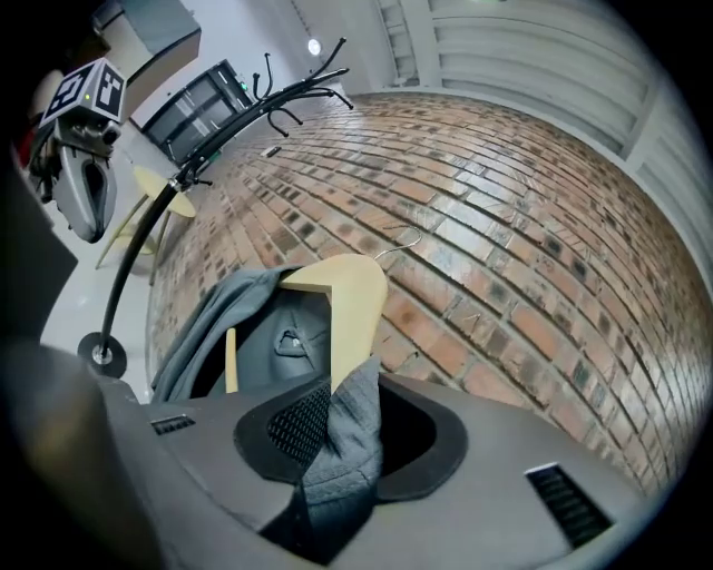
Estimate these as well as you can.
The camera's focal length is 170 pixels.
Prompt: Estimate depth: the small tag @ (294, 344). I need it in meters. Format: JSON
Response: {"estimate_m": 0.148}

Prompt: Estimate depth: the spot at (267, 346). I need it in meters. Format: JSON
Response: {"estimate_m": 0.151}

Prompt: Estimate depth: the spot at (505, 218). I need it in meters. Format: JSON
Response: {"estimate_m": 0.288}

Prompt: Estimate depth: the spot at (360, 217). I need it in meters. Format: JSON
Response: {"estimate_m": 0.404}

